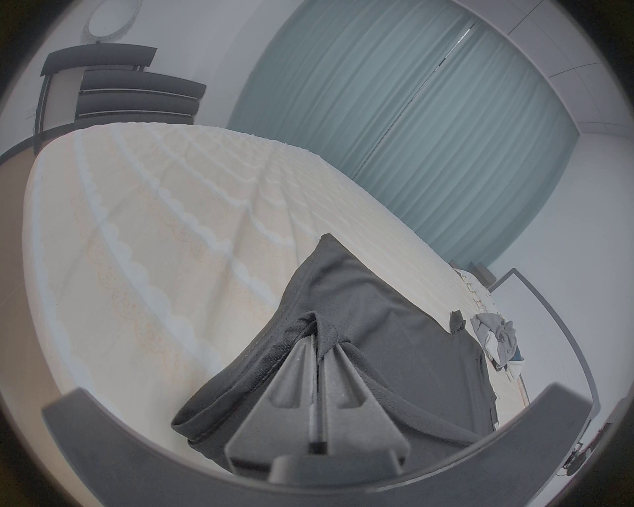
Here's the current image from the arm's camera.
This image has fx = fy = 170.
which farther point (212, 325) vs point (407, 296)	Point (407, 296)
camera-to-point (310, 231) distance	281 millimeters
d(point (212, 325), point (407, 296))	343 millimeters
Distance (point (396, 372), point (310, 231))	231 millimeters
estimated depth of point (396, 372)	157 millimeters
